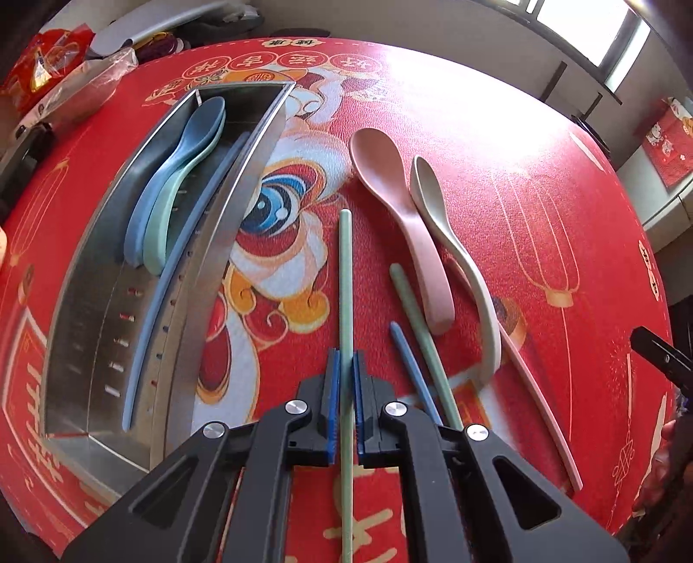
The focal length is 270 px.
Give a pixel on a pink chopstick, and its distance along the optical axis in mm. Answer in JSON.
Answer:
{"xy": [546, 409], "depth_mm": 124}

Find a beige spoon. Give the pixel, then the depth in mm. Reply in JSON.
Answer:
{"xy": [438, 217], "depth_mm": 145}

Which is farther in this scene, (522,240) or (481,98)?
(481,98)

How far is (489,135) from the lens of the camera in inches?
9.04

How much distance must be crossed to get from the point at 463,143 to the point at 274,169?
17.8 centimetres

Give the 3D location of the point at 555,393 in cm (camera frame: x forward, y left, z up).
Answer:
(13.3, -14.8, -7.4)

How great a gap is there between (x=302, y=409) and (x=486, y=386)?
4.42 inches

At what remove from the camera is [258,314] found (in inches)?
5.26

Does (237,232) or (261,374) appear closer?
(261,374)

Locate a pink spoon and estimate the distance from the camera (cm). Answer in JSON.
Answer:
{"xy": [390, 195], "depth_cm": 15.5}

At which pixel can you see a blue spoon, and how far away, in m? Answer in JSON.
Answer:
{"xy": [155, 186], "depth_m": 0.130}

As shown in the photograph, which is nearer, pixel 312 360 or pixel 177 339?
pixel 177 339

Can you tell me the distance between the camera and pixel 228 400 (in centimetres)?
11.6

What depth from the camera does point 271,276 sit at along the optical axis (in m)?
0.142

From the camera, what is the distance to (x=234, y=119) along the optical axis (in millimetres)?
186

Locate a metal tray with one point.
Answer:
(87, 347)

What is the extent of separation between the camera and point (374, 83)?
0.791 ft

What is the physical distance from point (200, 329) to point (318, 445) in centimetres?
8.2

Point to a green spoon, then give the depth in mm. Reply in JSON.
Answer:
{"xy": [163, 234], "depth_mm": 127}

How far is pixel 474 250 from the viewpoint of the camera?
0.165 m

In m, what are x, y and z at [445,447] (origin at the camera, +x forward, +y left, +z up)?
(0.063, -0.029, -0.046)

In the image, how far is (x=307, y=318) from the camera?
13.6cm
